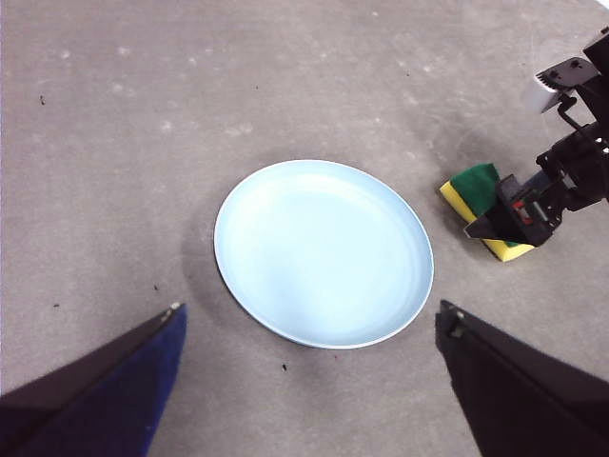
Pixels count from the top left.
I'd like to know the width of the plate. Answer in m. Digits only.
0.198

